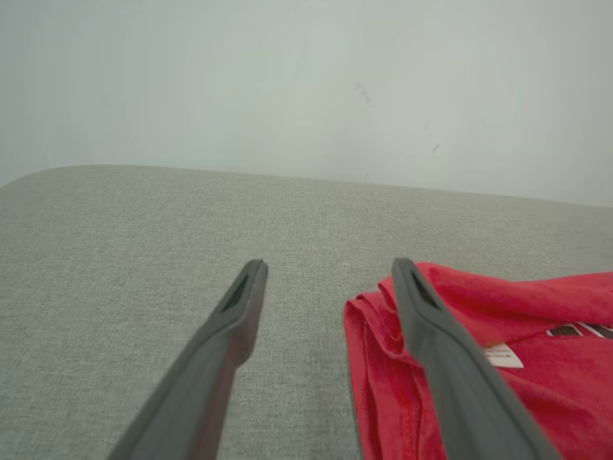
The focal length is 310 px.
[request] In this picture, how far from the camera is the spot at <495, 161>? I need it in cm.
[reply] Roughly 57.0 centimetres from the viewpoint.
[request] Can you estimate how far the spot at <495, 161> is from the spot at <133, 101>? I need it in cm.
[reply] That's roughly 65.5 centimetres.
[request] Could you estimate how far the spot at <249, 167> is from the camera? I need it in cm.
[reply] It's 59.0 centimetres away.
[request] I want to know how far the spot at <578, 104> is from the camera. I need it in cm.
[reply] Its depth is about 50.3 centimetres.
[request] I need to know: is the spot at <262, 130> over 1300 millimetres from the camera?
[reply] No.
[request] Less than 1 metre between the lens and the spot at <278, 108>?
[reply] Yes.
